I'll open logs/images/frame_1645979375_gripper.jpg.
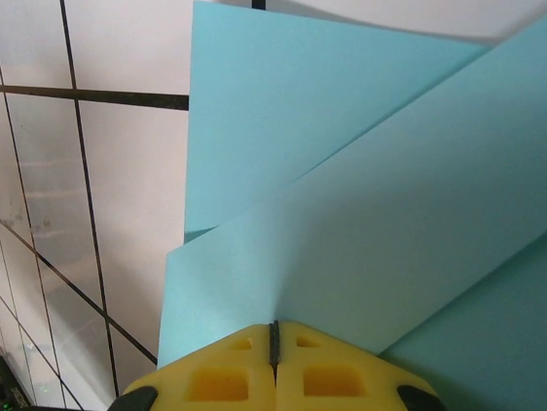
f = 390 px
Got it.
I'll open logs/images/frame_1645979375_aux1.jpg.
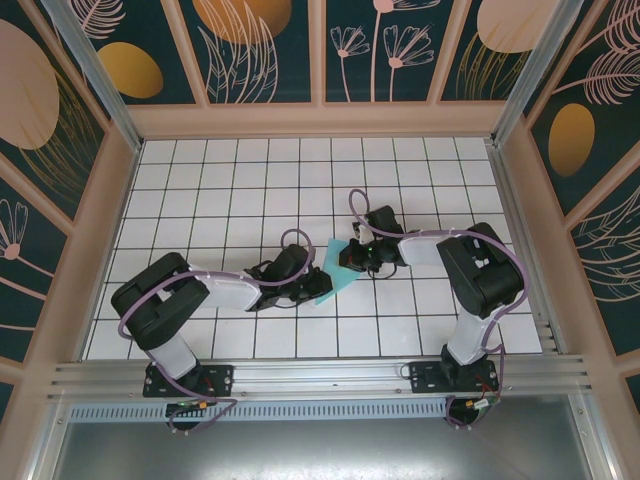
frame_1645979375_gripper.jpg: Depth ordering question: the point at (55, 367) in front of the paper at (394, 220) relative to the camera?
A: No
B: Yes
A
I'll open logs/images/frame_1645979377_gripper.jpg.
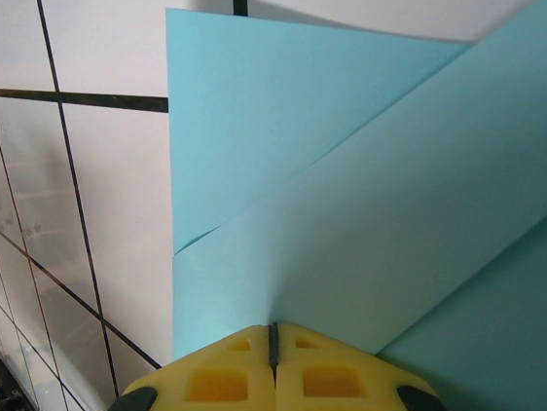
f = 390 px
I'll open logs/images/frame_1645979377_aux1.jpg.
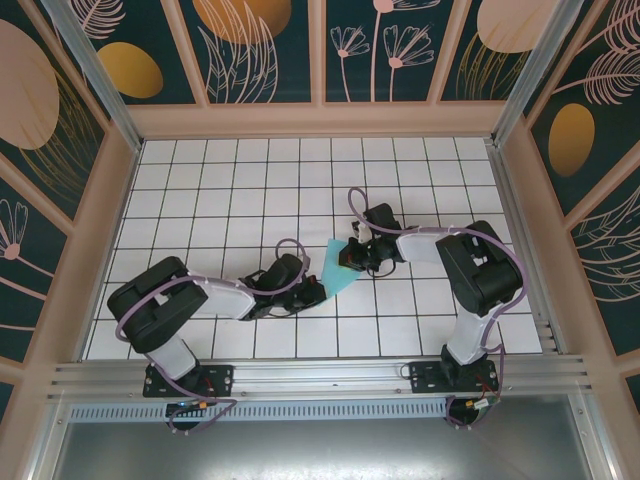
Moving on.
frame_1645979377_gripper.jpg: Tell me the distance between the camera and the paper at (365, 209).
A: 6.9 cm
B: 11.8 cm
A
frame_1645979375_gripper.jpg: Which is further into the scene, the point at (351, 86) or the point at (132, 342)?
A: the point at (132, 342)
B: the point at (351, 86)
A
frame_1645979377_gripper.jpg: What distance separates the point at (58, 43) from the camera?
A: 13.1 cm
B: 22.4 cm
A
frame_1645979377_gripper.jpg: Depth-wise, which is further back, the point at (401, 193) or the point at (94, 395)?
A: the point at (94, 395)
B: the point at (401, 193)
A
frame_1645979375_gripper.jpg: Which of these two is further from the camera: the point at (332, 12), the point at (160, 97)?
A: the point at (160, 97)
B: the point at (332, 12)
A
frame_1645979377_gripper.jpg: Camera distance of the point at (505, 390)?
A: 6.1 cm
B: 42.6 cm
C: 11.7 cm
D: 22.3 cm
A
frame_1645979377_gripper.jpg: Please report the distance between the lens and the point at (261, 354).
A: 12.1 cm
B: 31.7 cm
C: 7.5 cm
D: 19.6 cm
C
